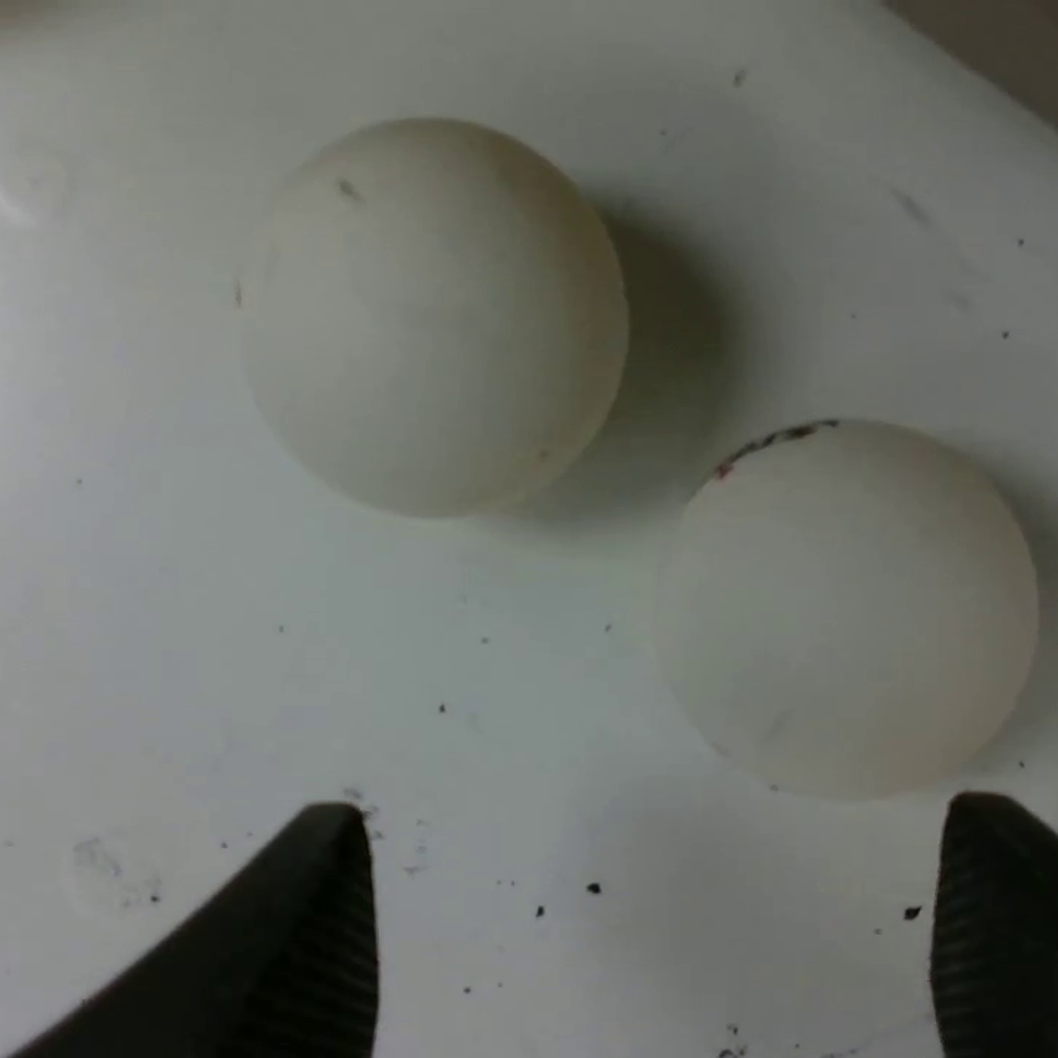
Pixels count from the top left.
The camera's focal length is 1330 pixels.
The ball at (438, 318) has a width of 37 millimeters.
